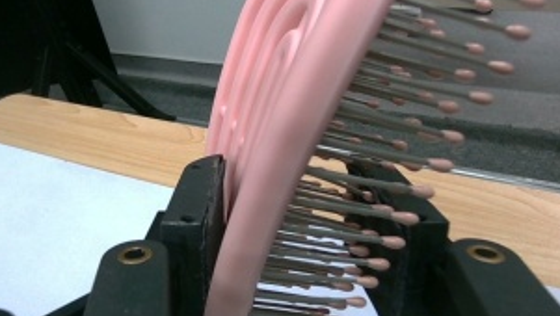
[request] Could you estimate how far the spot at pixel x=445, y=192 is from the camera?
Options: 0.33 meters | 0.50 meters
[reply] 0.33 meters
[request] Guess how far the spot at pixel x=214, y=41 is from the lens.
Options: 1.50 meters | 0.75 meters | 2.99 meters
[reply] 1.50 meters
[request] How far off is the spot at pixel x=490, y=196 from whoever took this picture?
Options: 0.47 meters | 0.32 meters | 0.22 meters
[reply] 0.32 meters
